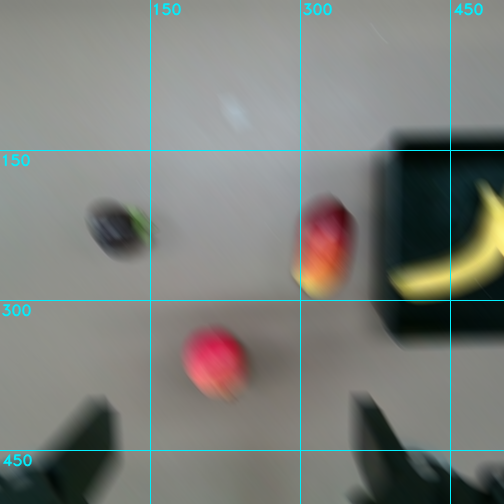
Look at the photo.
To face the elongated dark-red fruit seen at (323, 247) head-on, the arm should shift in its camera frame up.
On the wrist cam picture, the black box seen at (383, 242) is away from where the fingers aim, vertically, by 2 inches up.
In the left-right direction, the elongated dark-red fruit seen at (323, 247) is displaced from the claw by 3 inches to the right.
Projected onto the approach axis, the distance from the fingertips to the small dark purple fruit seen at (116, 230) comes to 14 inches.
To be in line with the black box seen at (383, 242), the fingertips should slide 6 inches to the right.
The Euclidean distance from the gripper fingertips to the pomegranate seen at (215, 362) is 15 inches.
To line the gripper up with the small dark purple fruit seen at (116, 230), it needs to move 7 inches to the left.
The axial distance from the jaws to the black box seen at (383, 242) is 14 inches.
